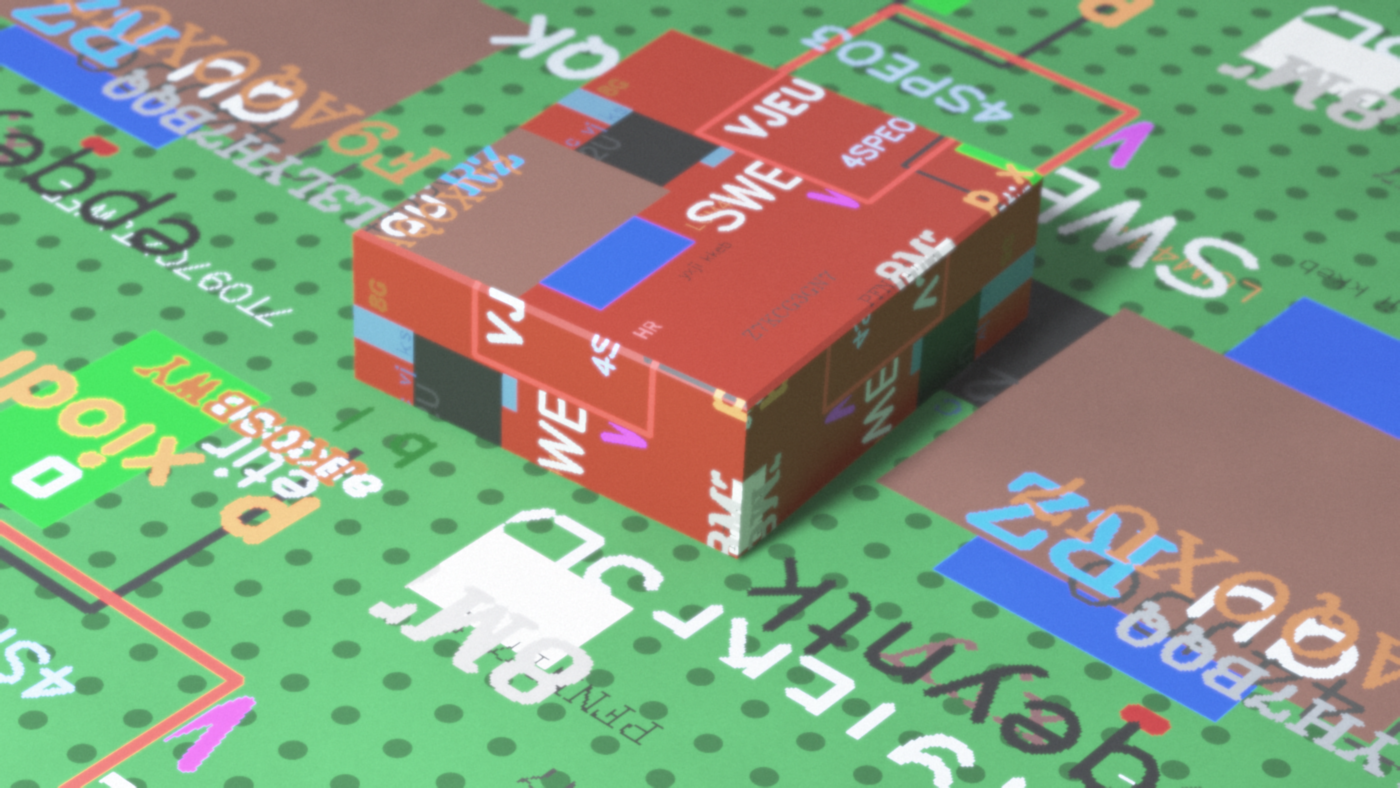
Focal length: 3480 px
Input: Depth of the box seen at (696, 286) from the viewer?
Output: 20.4 inches
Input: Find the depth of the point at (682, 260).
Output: 20.6 inches
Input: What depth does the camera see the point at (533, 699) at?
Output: 19.0 inches
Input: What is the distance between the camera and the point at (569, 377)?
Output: 20.2 inches
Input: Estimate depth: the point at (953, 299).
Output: 21.2 inches
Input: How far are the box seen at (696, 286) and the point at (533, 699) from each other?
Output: 2.8 inches
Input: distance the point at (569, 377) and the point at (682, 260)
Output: 1.0 inches
